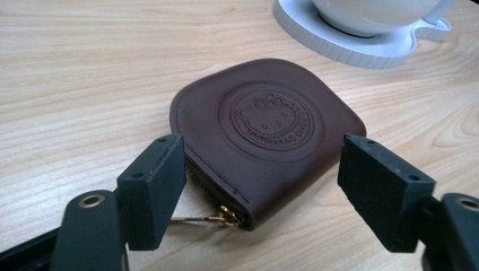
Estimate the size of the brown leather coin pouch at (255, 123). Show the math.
Physical span ≈ 8.6 cm
Edges: (213, 75), (308, 185)
Span in the image = √((308 − 213)² + (185 − 75)²) = 145 px
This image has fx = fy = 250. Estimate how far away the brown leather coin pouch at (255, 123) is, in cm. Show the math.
Distance from the camera = focal length × physical span / span in the image = 250 × 8.6 / 145 = 14.8 cm
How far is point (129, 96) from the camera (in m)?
0.164
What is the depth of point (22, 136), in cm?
13.2
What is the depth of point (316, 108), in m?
0.152
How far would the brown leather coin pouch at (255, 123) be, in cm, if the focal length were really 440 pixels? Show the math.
Distance from the camera = focal length × physical span / span in the image = 440 × 8.6 / 145 = 26.1 cm
